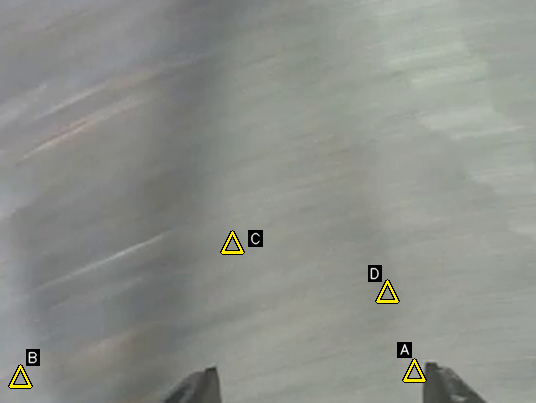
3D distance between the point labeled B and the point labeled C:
6.2 cm
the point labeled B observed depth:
18.7 cm
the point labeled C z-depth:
20.2 cm
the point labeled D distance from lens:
21.5 cm
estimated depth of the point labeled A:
21.8 cm
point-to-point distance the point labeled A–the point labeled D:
2.6 cm
